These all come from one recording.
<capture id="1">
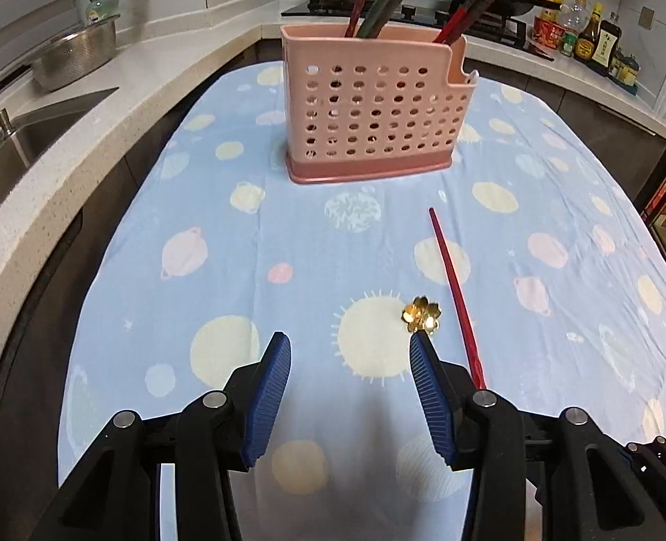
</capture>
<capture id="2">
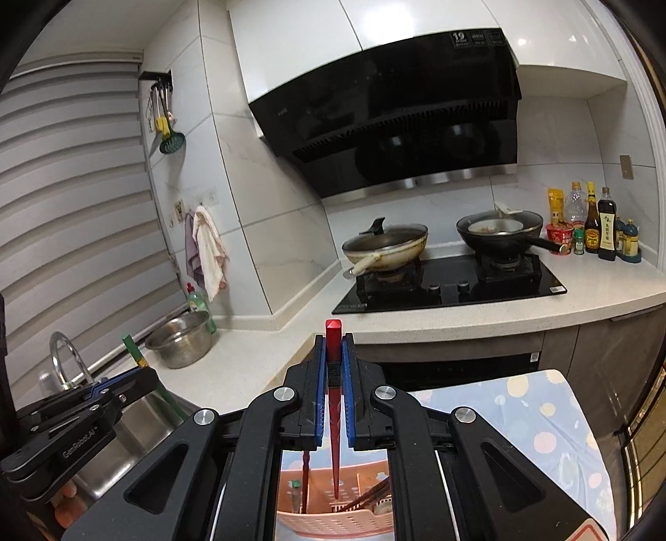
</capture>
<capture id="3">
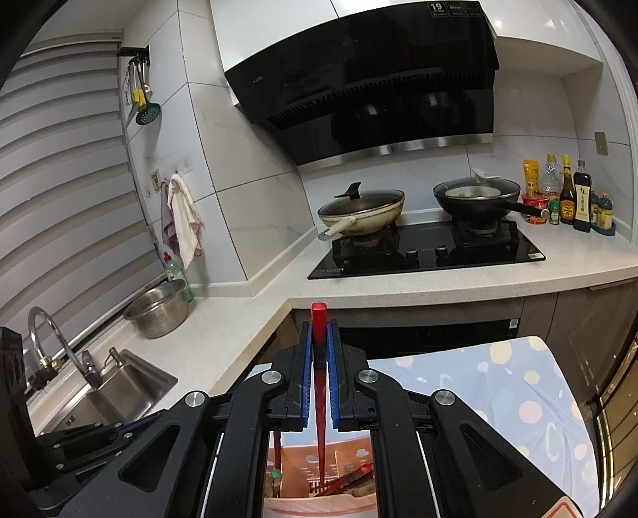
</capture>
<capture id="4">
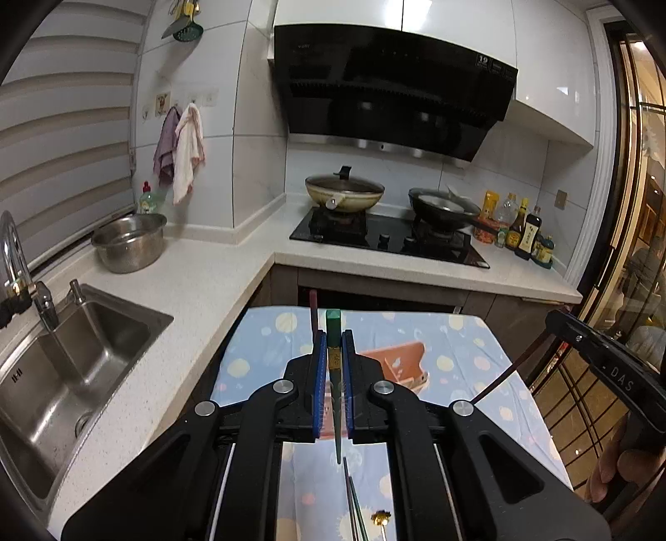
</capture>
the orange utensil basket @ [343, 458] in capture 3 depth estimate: 0.222 meters
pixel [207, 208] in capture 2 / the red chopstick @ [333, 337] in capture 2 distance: 0.825 meters
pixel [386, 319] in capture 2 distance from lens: 0.726 meters
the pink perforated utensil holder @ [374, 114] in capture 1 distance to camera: 0.257 meters
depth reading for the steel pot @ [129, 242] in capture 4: 0.538 meters
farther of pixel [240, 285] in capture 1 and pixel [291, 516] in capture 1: pixel [240, 285] in capture 1
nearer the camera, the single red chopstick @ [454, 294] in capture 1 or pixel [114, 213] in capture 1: the single red chopstick @ [454, 294] in capture 1
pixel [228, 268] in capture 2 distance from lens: 0.826 meters
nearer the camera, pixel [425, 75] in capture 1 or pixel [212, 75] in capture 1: pixel [425, 75] in capture 1
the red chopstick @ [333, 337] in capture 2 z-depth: 0.110 meters
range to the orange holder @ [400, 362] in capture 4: 0.391 meters
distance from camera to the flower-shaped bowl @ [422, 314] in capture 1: 0.216 meters
